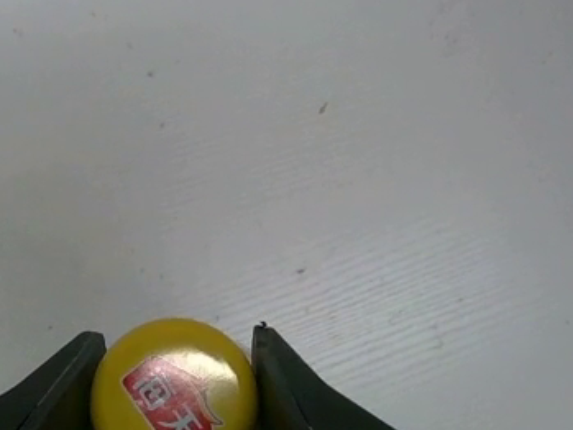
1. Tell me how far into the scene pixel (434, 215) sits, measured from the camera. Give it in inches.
Maybe 13.3 in.
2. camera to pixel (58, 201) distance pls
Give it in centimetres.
About 32.9 cm.
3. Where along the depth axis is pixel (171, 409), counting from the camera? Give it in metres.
0.111 m, roughly.
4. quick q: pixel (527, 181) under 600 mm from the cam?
yes
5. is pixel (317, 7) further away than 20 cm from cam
yes
